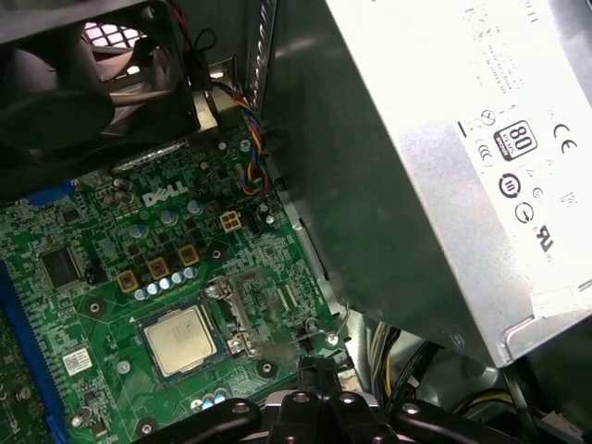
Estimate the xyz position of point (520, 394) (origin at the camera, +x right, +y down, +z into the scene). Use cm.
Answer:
(11.2, 8.4, 18.1)

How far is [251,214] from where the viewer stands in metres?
0.220

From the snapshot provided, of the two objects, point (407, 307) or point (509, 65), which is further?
point (407, 307)

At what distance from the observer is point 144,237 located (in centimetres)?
21.8

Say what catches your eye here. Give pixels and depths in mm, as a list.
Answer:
- black fan [84, 83]: 118 mm

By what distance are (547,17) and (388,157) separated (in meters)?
0.063

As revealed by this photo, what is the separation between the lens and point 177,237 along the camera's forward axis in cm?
22.1

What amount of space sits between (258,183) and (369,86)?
143 mm

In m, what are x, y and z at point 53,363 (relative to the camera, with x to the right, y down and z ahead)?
(-0.136, 0.077, 0.203)

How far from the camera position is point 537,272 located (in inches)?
3.79

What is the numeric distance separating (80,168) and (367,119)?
5.39 inches

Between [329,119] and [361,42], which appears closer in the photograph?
[361,42]

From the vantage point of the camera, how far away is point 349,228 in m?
0.157

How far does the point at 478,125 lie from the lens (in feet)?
0.323

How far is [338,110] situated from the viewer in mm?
118

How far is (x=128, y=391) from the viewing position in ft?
0.681

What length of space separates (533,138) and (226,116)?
16.0 centimetres

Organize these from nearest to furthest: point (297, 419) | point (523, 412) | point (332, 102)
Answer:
point (297, 419) < point (332, 102) < point (523, 412)
